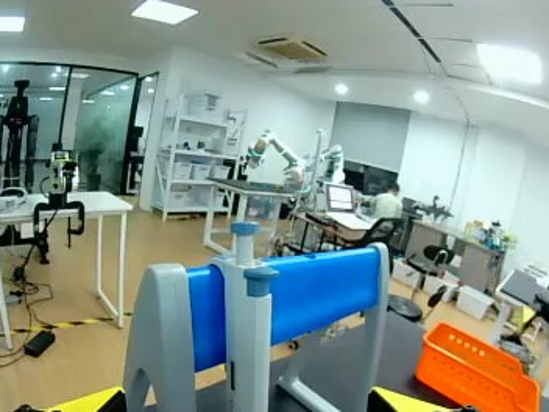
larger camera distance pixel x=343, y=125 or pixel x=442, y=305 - pixel x=343, y=125
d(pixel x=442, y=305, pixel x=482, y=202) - 2.14 meters
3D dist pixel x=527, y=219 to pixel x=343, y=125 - 3.86 meters
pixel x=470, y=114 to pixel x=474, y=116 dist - 0.09 meters
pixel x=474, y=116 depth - 4.30 meters
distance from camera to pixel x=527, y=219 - 3.89 meters
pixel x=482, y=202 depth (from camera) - 4.42 meters
